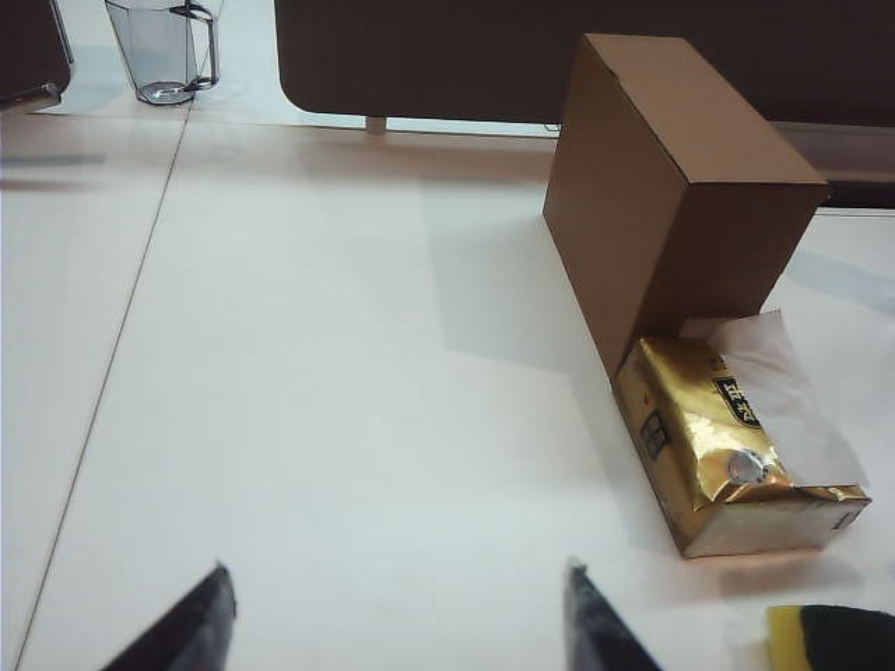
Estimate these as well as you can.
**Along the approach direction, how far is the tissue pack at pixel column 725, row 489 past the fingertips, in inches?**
About 8.2 in

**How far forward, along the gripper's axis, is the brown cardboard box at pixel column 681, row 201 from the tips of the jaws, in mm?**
About 303 mm

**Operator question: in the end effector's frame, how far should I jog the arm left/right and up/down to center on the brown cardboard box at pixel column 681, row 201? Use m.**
Right: 0.137 m, down: 0.033 m

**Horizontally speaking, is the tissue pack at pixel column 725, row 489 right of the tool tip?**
Yes

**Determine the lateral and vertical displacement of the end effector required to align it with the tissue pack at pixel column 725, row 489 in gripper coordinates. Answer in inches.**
Right: 6.1 in, down: 6.6 in

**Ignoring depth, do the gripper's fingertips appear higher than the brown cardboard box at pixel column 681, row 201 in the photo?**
No

